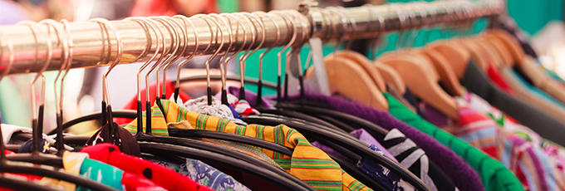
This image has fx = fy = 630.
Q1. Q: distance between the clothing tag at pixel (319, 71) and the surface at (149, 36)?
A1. roughly 233mm

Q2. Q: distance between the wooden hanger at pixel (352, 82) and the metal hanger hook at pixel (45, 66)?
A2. roughly 381mm

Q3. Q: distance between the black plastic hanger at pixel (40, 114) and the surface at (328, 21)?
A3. roughly 339mm

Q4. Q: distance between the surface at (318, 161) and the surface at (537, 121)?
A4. roughly 470mm

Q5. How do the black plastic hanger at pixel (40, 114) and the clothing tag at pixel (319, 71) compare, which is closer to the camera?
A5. That's the black plastic hanger.

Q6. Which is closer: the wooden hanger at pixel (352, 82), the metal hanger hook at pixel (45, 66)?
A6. That's the metal hanger hook.

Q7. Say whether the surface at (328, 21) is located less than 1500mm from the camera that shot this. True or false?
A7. true

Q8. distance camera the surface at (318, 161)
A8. It's roughly 520mm from the lens.

